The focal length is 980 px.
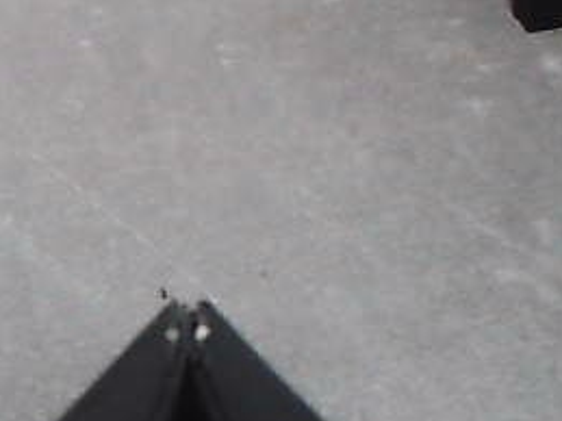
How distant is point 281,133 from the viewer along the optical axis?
32.8cm

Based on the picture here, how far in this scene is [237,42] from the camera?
370mm

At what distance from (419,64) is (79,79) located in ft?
0.405

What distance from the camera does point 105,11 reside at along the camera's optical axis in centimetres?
38.6

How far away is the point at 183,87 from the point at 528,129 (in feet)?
0.385

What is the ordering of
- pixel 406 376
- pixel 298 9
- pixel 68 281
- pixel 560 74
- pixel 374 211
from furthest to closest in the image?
pixel 298 9 → pixel 560 74 → pixel 374 211 → pixel 68 281 → pixel 406 376

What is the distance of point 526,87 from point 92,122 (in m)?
0.151

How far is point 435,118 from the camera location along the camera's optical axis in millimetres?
336

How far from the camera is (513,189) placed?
30.8 centimetres

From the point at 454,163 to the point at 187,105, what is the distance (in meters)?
0.092

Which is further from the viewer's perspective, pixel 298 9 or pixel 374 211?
pixel 298 9

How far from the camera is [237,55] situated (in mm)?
363

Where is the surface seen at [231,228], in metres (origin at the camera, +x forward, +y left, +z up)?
(0.293, 0.015, -0.005)

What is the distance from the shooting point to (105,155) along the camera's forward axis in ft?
1.040

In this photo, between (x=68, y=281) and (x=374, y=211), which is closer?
(x=68, y=281)

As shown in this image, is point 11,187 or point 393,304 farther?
point 11,187

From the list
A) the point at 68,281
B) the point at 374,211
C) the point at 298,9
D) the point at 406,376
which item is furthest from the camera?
the point at 298,9

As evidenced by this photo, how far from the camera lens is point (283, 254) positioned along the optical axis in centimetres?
28.5

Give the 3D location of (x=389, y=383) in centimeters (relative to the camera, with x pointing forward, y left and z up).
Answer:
(25.3, -2.7, -4.3)

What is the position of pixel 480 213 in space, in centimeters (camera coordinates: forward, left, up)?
(30.0, -5.9, -0.1)

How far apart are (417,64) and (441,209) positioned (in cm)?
7.9

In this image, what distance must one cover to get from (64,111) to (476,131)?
0.456 feet

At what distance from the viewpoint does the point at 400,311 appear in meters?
0.270
